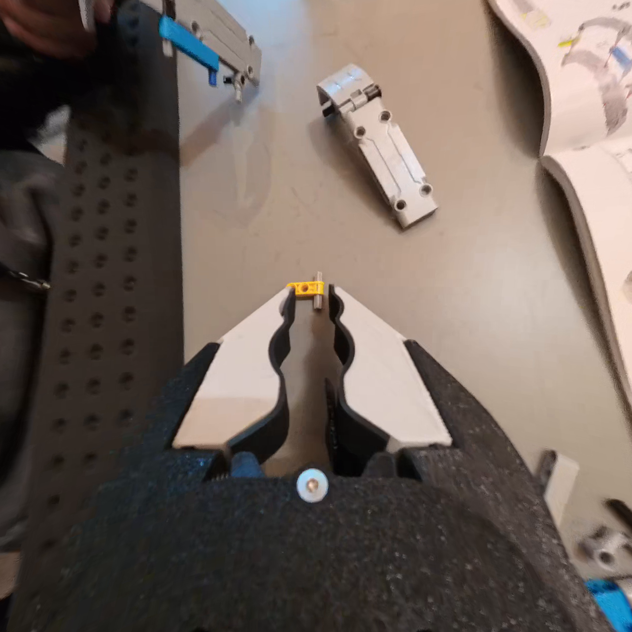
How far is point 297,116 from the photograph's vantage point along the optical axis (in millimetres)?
198

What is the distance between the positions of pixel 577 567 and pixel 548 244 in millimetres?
150

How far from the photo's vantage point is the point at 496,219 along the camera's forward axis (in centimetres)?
15.1

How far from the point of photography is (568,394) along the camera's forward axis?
0.127 metres

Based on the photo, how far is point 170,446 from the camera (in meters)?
0.062

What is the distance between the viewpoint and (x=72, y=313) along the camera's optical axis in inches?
7.17

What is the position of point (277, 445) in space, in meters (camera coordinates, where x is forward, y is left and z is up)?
(0.075, 0.011, -0.037)

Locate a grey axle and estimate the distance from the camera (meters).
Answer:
(319, 302), 0.161 meters

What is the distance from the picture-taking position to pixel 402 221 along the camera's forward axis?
15.7 centimetres

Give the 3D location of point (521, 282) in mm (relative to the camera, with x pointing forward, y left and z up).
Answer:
(141, -110, 18)

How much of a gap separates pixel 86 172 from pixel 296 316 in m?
0.205

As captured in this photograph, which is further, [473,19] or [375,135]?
[473,19]

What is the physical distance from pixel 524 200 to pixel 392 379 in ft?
0.475

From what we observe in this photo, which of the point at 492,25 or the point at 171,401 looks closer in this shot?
the point at 171,401

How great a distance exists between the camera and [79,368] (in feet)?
0.565

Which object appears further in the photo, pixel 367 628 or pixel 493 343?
pixel 493 343

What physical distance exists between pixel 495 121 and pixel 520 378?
15.4cm

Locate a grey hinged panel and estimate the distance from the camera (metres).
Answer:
(376,147), 0.154 metres

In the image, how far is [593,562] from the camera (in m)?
0.113
